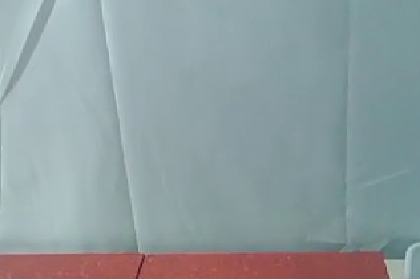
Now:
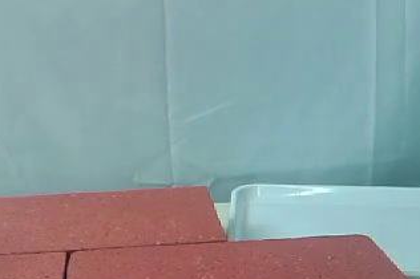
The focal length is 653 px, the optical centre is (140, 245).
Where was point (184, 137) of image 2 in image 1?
[359, 196]
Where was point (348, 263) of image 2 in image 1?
out of view
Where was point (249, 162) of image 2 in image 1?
out of view
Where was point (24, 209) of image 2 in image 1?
[207, 269]
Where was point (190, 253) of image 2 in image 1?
out of view
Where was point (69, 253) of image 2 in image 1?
out of view
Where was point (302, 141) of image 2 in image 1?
out of view
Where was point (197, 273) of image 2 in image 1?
out of view
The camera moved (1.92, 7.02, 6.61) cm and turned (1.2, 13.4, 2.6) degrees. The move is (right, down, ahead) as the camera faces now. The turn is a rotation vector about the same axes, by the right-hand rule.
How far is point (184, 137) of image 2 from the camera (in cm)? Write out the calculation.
In image 1: (359, 196)
Lens distortion: small
Corrected for the turn = (359, 196) rotated by (-1.2, -13.4, -2.6) degrees = (197, 206)
Shift in y = 206 - 137 = 69 px
Pixels from centre = 206 - 245 = -39 px
Depth = (focal length * move down - pixels from centre * move ahead) / shift = (653 * 7.02 - (-39) * 6.61) / 69 = (4584.06 - (-257.79)) / 69 = 4841.85 / 69 = 70.2 cm
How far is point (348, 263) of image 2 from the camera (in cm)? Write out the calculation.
In image 1: out of view, so can't triangulate
Depth by eye ~ 47.7 cm
